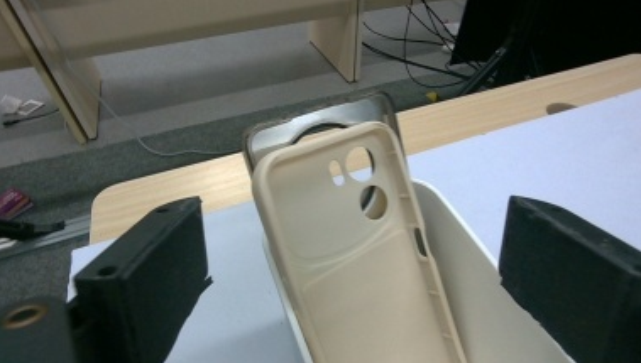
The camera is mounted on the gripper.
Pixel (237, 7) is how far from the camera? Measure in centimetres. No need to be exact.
Somewhere near 141 cm.
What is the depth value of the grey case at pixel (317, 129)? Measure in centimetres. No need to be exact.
18 cm from the camera.
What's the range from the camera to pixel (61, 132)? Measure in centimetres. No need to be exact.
Maybe 158 cm.
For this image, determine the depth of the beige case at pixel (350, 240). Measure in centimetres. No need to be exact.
I'd say 18 cm.
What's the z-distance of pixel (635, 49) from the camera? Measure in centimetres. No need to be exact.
Roughly 104 cm from the viewpoint.
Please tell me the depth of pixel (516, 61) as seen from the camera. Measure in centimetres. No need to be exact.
The depth is 136 cm.
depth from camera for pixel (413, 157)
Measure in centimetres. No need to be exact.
About 37 cm from the camera.
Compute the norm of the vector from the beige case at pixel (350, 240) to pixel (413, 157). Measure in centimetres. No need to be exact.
About 21 cm.
